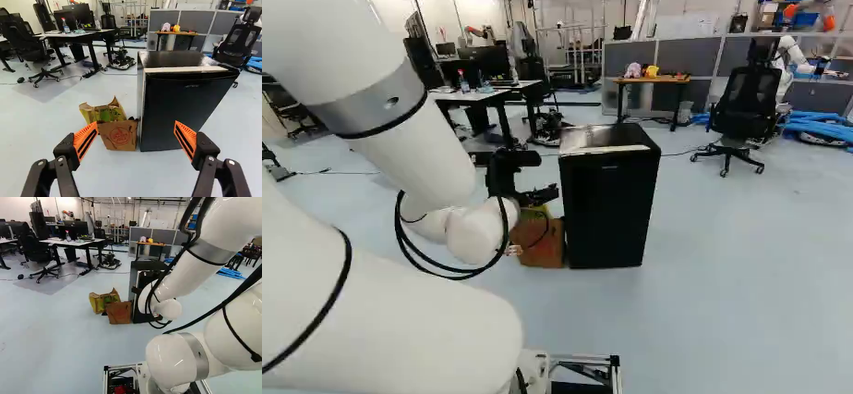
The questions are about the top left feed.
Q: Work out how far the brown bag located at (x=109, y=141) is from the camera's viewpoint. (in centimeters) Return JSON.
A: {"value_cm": 89.6}
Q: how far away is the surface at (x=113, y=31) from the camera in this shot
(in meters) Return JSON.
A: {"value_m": 1.988}
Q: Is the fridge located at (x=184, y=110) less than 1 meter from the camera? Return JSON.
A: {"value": true}
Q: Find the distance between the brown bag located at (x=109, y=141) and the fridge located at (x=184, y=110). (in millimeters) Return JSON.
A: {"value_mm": 689}
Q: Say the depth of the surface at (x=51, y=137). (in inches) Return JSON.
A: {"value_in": 41.9}
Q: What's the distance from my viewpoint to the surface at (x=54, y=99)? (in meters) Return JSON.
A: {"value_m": 1.587}
